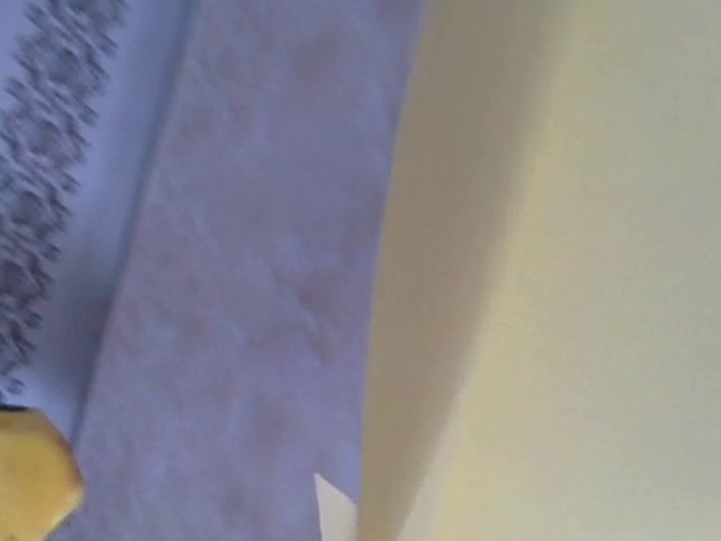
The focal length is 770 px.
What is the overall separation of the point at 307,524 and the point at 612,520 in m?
0.172

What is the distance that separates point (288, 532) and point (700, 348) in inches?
8.52

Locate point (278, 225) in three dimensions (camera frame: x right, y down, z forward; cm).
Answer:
(-4.5, -2.4, 42.7)

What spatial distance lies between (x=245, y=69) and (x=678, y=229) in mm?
366

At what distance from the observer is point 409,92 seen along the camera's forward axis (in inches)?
14.00

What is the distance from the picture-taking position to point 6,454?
0.208 metres

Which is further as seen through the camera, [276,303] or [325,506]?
[276,303]

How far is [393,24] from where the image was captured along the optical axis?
38.1cm

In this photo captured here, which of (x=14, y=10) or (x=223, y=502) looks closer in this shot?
(x=223, y=502)

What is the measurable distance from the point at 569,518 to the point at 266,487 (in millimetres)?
201

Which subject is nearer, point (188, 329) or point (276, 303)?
point (276, 303)

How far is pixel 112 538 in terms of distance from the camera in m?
0.507

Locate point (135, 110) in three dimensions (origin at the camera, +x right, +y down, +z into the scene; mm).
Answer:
(-194, -137, 680)

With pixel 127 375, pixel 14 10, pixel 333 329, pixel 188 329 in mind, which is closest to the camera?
pixel 333 329

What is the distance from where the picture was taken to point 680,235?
206mm

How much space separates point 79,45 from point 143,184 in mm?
126

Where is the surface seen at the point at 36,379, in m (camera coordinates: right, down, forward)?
(-0.280, 0.094, 0.655)

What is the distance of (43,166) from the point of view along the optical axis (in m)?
0.644

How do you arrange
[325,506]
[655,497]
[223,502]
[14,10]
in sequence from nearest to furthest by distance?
1. [655,497]
2. [325,506]
3. [223,502]
4. [14,10]

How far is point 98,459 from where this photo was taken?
0.563 m

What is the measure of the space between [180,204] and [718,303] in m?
0.420

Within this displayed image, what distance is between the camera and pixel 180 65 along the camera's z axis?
2.037 feet

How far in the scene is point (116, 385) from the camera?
0.572 meters
